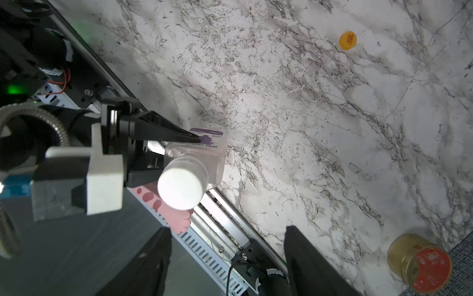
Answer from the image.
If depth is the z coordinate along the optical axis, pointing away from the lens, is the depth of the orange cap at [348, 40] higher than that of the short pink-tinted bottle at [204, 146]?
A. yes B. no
A
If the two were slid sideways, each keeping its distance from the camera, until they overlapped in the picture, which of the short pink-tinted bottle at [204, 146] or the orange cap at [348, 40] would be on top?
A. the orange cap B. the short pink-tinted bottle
B
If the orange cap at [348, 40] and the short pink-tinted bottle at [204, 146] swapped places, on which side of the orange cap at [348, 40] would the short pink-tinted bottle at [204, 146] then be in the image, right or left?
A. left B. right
B
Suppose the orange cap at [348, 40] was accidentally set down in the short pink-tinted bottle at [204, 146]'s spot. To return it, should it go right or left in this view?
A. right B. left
A
